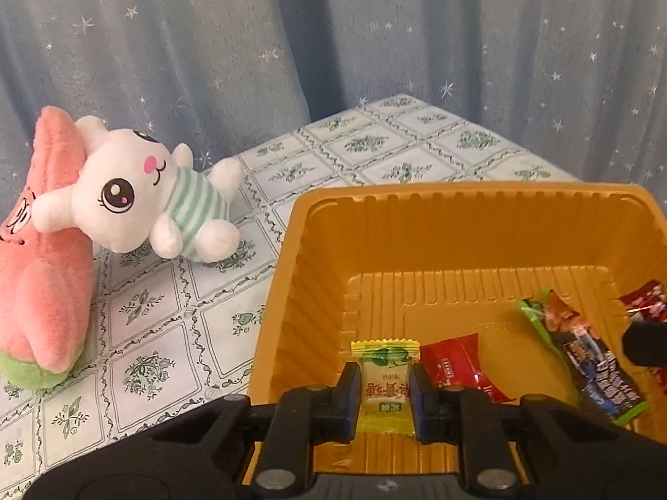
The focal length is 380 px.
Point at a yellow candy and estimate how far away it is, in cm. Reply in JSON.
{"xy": [383, 382], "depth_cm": 14.6}
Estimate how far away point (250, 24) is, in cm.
36.1
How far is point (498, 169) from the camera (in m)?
0.370
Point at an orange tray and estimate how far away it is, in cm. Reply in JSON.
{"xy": [478, 203], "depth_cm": 25.1}
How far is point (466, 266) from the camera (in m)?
0.282
